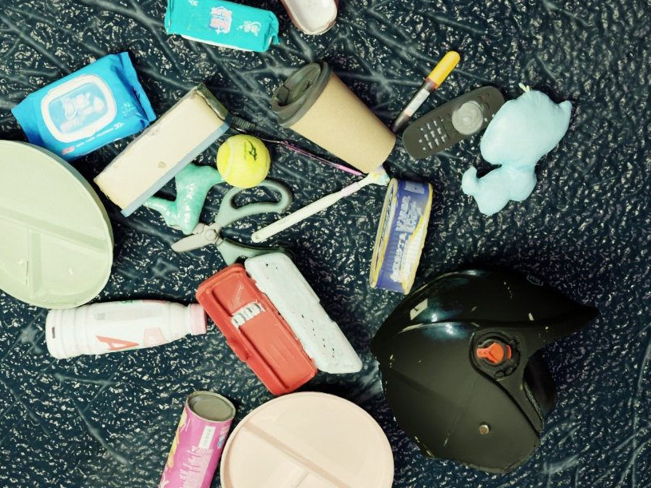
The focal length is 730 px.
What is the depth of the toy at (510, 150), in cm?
91.3
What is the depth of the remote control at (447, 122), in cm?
91.4
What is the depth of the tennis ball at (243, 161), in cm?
89.3
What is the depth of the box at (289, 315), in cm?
95.2
